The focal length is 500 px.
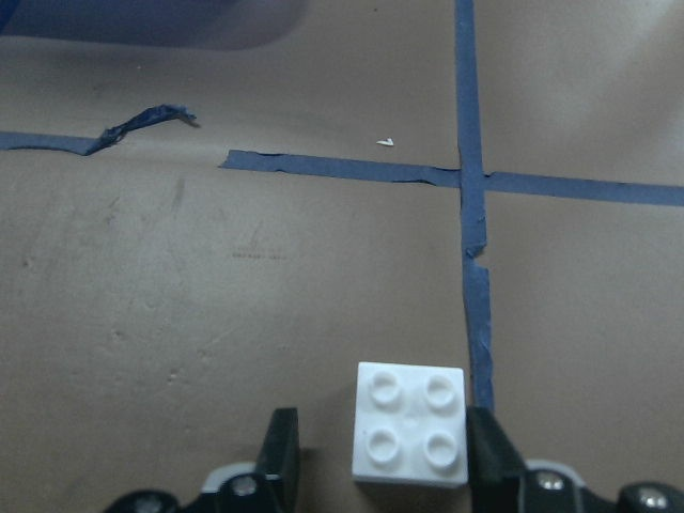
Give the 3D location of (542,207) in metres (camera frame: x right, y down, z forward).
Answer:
(0.081, -0.020, 0.203)

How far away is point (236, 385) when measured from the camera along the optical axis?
167mm

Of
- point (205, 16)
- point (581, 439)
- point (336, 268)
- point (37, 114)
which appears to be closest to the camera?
point (581, 439)

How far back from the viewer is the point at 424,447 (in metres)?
0.136

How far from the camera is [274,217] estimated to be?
0.199 m

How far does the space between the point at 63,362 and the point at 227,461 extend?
0.220ft

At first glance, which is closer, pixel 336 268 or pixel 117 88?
pixel 336 268

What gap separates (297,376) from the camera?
0.169 meters

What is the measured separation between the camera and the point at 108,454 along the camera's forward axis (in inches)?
6.15

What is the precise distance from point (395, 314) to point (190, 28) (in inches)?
7.19

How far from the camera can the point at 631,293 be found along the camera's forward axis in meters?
0.185

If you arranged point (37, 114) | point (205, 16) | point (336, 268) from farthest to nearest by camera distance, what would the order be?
point (205, 16) → point (37, 114) → point (336, 268)

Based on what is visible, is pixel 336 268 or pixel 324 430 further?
pixel 336 268

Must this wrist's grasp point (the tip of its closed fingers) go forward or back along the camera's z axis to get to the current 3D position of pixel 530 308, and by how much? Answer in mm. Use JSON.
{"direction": "forward", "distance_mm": 22}

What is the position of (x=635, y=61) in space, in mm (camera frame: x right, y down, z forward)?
(144, -97, 245)

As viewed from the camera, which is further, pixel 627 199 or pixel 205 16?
pixel 205 16

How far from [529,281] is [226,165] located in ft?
0.431

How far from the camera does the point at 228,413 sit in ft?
0.534

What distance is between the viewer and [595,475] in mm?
155

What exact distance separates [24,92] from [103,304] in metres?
0.122

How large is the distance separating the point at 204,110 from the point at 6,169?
86 millimetres

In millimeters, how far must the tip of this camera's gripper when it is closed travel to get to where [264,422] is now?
38

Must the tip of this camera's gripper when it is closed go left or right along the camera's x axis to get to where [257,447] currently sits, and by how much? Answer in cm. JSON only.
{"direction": "left", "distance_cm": 3.9}

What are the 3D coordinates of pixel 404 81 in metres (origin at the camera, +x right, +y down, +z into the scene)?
(0.029, -0.083, 0.236)

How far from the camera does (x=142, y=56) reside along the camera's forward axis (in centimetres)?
24.2

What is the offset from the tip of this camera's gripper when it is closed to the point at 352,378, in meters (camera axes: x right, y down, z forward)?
(-0.009, -0.016, 0.008)
